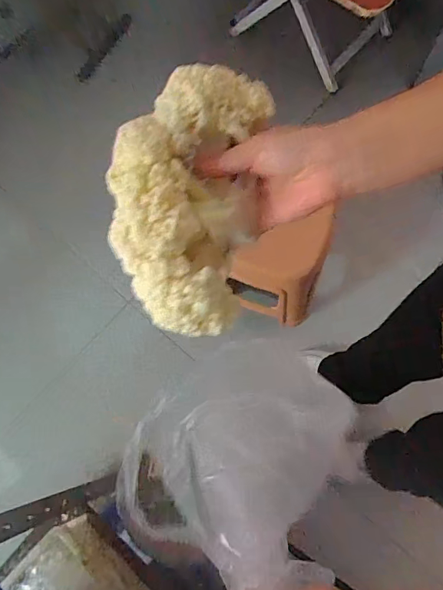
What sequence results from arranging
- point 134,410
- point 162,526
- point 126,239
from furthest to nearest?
point 134,410
point 162,526
point 126,239

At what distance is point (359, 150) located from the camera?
28.9 centimetres

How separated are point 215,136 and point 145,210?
8.3cm

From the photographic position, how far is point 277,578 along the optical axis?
0.955ft

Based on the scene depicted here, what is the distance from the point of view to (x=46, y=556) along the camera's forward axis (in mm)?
667

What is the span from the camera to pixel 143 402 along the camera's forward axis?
1.391 meters

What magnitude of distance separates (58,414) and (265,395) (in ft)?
3.660

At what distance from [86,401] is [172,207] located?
1155 mm

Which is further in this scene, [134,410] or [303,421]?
[134,410]

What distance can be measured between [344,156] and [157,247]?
0.140 meters

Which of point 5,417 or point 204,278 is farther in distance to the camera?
point 5,417

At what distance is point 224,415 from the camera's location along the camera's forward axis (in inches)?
12.95

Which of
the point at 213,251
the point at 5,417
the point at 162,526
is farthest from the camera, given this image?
the point at 5,417

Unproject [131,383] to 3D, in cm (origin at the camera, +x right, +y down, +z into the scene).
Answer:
(-28.4, 27.8, 137.5)

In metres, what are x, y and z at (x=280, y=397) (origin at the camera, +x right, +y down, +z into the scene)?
(0.047, 0.080, 0.342)

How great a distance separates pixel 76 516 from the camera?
0.767 meters

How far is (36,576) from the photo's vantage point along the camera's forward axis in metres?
0.646

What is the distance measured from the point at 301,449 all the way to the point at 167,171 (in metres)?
0.226

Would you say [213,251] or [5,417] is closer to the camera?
[213,251]

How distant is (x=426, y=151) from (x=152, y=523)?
15.73 inches

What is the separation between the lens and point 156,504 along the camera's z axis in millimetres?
424

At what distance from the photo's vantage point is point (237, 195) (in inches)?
13.47

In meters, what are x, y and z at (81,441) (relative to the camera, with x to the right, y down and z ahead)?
(-0.421, 0.440, 1.305)
